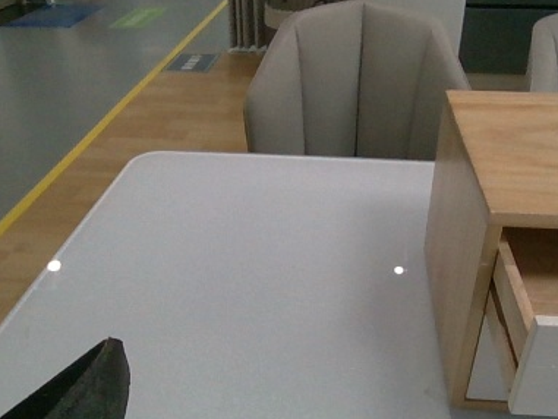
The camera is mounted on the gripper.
Tell me: the spot at pixel [525, 179] or the spot at pixel [434, 69], which is nearer the camera? spot at pixel [525, 179]
is the spot at pixel [356, 66] closer than 200 cm to the camera yes
Relative to the spot at pixel [57, 397], how far back does the spot at pixel [177, 364] sit? Measure in cm. Round it. 49
How far off is the spot at pixel [135, 320] from whoever took this picture? Measure in cm. Round it. 63
